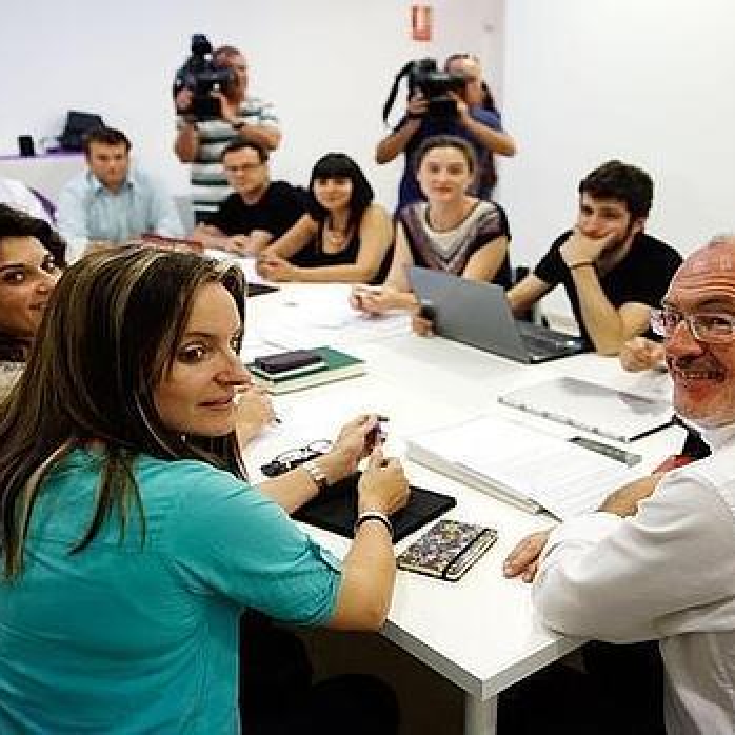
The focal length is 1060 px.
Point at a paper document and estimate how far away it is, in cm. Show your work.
Position in the image: (523, 464)
Opposite edges: (409, 439), (641, 477)
Apparent size = sqrt((641 - 409)**2 + (477 - 439)**2) = 235 px
Real size ~ 32.8 cm
Depth = focal length * real size / apparent size = 1060 * 32.8 / 235 = 147.9 cm
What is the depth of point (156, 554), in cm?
101.8
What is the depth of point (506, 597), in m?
1.198
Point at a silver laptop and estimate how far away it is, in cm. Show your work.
Position in the image: (487, 319)
Opposite edges: (409, 281), (584, 350)
Apparent size = sqrt((584 - 409)**2 + (350 - 281)**2) = 188 px
Real size ~ 36.8 cm
Depth = focal length * real size / apparent size = 1060 * 36.8 / 188 = 207.5 cm
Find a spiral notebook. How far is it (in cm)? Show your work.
Position in the image: (592, 407)
Opposite edges: (500, 396), (672, 420)
Apparent size = sqrt((672 - 500)**2 + (420 - 396)**2) = 174 px
Real size ~ 28.3 cm
Depth = focal length * real size / apparent size = 1060 * 28.3 / 174 = 172.4 cm
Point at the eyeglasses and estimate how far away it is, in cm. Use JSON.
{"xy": [719, 325], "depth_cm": 116.3}
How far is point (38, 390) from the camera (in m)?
1.081
